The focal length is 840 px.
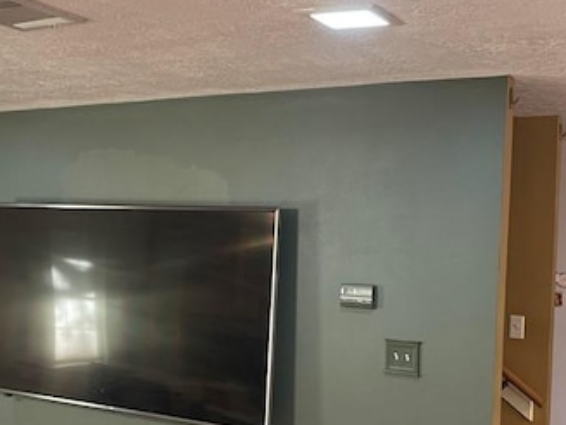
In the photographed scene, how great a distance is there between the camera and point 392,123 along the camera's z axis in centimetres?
332

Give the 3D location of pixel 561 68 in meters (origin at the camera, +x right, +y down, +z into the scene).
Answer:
(0.95, -0.49, 2.95)

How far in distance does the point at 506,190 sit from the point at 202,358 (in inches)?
55.8

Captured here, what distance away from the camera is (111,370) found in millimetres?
3791

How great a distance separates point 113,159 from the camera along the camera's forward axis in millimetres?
3981

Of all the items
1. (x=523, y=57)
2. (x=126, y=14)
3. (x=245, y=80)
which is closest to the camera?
(x=126, y=14)

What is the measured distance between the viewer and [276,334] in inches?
138

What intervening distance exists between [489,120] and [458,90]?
164mm

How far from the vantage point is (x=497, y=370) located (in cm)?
314

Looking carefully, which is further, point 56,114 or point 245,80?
point 56,114

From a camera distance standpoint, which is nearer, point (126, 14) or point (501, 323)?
point (126, 14)

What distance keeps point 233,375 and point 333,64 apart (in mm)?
1341

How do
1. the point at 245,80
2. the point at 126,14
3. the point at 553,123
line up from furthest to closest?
the point at 553,123 → the point at 245,80 → the point at 126,14

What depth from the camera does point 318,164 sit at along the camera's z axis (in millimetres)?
3468

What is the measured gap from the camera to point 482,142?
10.4ft

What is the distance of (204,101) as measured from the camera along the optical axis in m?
3.74

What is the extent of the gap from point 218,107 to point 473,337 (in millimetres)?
1467

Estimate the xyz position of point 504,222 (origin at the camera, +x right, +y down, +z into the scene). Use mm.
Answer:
(824, 39, 3170)

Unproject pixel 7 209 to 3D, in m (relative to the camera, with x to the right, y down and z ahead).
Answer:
(-1.38, -0.01, 4.16)

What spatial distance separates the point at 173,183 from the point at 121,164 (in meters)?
0.31

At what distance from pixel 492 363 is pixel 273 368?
2.94ft

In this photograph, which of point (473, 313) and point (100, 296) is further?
point (100, 296)

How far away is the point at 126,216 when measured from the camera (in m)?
3.79
